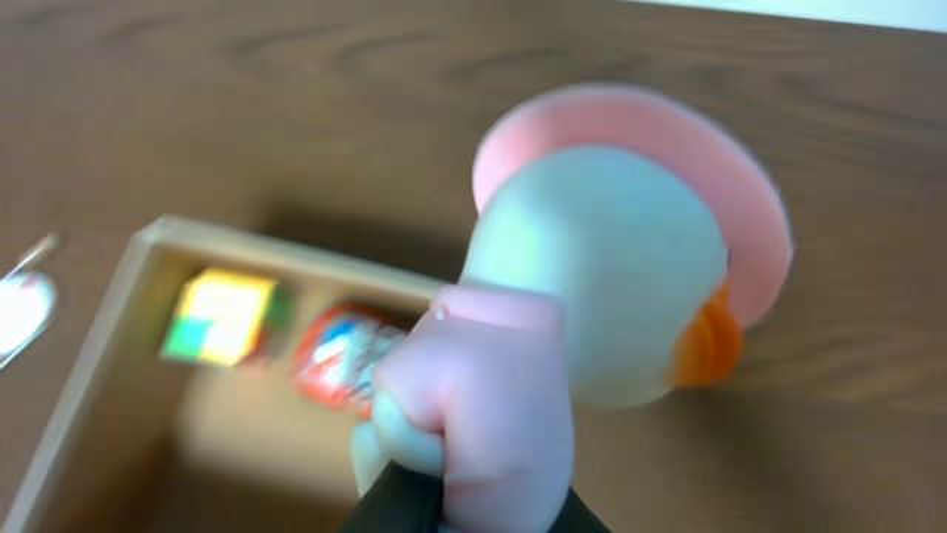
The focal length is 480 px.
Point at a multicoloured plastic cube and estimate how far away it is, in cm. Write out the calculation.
Location: (231, 313)
Edge pixels: (219, 365), (235, 273)
Apparent span = sqrt((235 - 219)^2 + (365 - 273)^2) = 93 px
Physical span ≈ 5.8 cm
Distance from the camera = focal length * physical span / apparent span = 480 * 5.8 / 93 = 29.9 cm
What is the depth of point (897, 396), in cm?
34.7
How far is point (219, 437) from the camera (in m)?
0.329
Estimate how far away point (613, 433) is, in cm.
33.7
